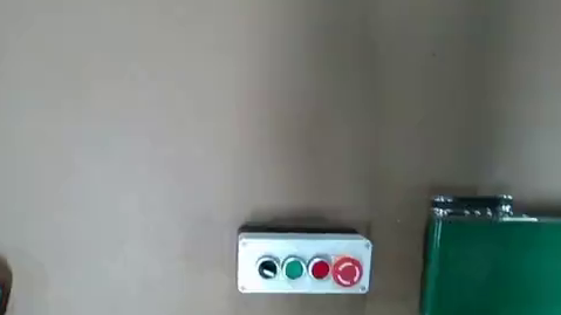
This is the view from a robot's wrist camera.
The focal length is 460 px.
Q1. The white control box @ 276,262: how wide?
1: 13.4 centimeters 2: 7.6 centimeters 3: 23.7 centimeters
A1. 2

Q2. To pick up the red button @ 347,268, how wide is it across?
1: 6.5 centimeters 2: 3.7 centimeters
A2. 2

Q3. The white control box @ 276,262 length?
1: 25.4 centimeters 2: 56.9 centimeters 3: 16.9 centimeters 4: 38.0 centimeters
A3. 3

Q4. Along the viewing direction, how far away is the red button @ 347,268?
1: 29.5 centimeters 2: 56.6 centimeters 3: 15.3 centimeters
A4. 2

